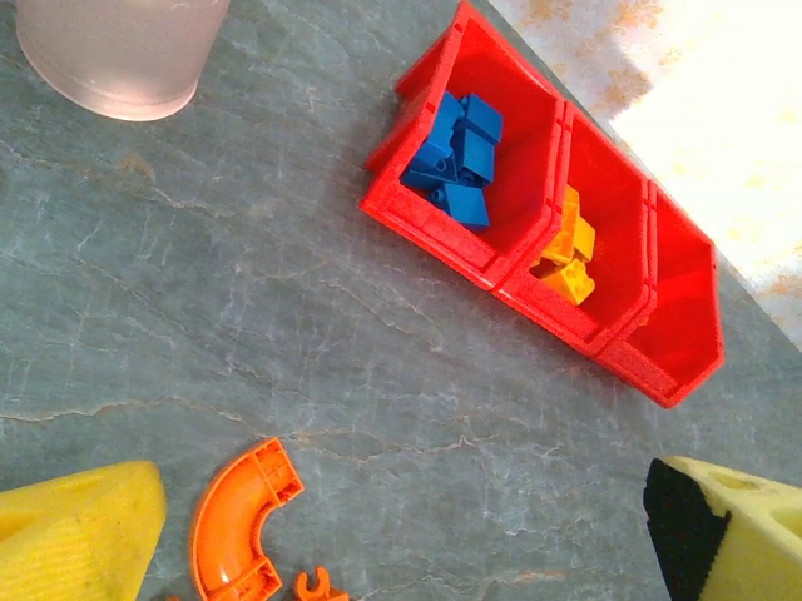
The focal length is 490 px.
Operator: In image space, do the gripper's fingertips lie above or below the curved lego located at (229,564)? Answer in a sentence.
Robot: The gripper's fingertips appear above the curved lego located at (229,564) in the photo.
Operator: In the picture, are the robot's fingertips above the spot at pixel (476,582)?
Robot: Yes.
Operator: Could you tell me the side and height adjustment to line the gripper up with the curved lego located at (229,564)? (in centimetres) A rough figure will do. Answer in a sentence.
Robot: 8 cm to the left and 14 cm down should do it.
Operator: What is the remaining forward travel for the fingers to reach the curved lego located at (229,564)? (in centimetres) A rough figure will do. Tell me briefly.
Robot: 9 cm or so.
